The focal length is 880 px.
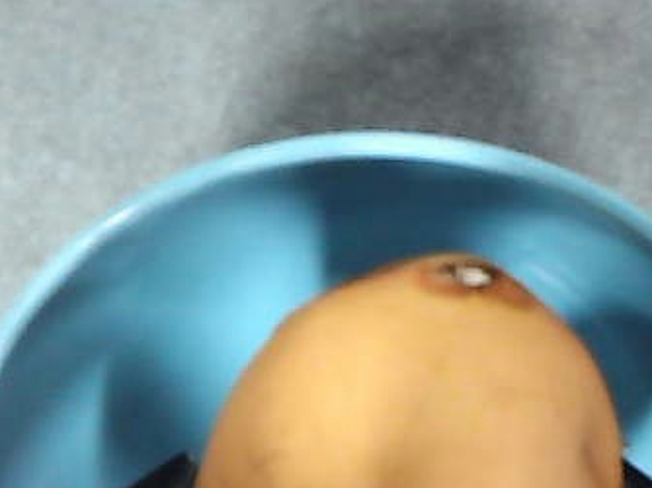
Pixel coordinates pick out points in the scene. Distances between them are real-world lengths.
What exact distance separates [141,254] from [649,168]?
0.091m

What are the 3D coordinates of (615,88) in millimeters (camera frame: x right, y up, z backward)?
(51, 28, -154)

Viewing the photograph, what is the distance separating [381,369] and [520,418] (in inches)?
0.62

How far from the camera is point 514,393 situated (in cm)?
9.3

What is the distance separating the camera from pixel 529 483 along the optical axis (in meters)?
0.089

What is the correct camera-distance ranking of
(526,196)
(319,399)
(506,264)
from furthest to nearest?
(506,264) → (526,196) → (319,399)

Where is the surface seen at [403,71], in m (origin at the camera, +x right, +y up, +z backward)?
(0.014, 0.031, -0.158)

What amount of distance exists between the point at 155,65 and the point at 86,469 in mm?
71

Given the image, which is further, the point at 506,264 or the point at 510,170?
the point at 506,264

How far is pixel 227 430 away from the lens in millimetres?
102

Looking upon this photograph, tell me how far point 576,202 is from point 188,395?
0.083m

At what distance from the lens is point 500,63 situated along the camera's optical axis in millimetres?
156

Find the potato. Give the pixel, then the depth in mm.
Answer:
(399,487), 87 mm

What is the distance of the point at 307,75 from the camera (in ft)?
0.527

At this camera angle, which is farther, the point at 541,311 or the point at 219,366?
the point at 219,366

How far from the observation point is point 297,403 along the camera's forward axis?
0.095 metres

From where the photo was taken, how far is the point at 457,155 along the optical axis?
4.07 inches

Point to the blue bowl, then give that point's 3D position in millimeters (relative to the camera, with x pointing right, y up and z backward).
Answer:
(98, 348), at (-35, -16, -137)

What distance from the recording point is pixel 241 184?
11.4 cm
